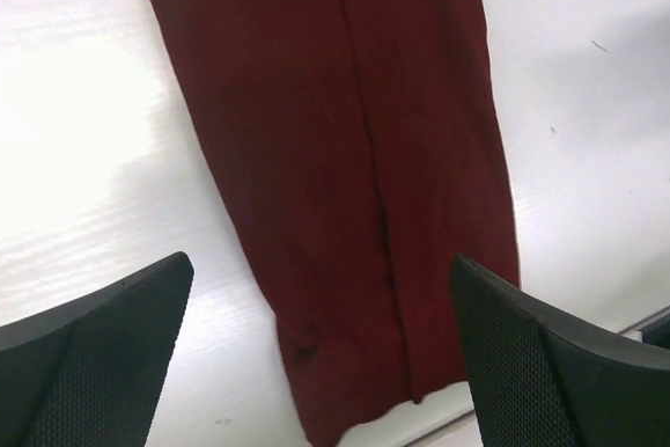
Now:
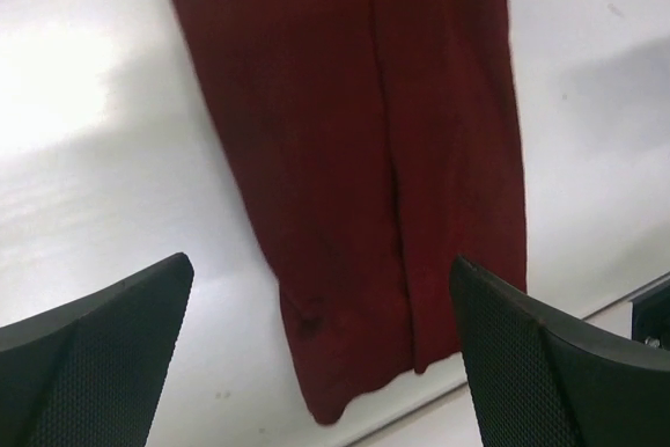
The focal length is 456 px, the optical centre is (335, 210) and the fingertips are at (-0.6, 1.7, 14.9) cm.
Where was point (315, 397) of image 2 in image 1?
[313, 425]
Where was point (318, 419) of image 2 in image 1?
out of view
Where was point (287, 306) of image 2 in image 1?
[284, 337]
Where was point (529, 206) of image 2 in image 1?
[520, 234]
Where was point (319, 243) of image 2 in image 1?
[313, 275]
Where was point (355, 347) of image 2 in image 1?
[351, 377]
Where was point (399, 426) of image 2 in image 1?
out of view
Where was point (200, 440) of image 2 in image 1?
out of view
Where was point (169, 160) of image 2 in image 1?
[172, 198]
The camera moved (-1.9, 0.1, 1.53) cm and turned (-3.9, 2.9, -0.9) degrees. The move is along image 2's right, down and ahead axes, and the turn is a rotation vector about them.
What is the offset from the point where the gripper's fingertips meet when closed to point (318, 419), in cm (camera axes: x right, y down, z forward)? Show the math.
Match in image 1: out of view, so can't triangulate
Estimated depth ≈ 28.8 cm
Right of the camera = (x - centre x) * depth / focal length = (318 - 335) * 28.8 / 456 = -1.1 cm
Down from the camera = (y - centre y) * depth / focal length = (419 - 210) * 28.8 / 456 = 13.2 cm
From the fingertips = (right, down, depth) - fingertips = (-1.1, 13.2, 28.8) - (-0.6, 1.7, 14.9) = (-0.5, 11.5, 13.9) cm
Between the fingers? no
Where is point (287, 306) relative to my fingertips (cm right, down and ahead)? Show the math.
Match in image 1: (284, 337)
Lens distortion: small
With the camera's turn undone = (284, 337) rotated by (3.9, -2.9, 0.9) degrees = (260, 304)
Shift in x = 260 - 287 = -27 px
Pixels from centre = 260 - 335 = -75 px
Depth = (focal length * move right - pixels from centre * move ahead) / shift = (456 * (-1.9) - (-75) * 1.53) / (-27) = (-866.4 - (-114.75)) / (-27) = -751.65 / (-27) = 27.8 cm
Right of the camera = (x - centre x) * depth / focal length = (287 - 335) * 27.8 / 456 = -2.9 cm
Down from the camera = (y - centre y) * depth / focal length = (306 - 210) * 27.8 / 456 = 5.9 cm
From the fingertips = (right, down, depth) - fingertips = (-2.9, 5.9, 27.8) - (-0.6, 1.7, 14.9) = (-2.3, 4.2, 12.9) cm
Between the fingers? no
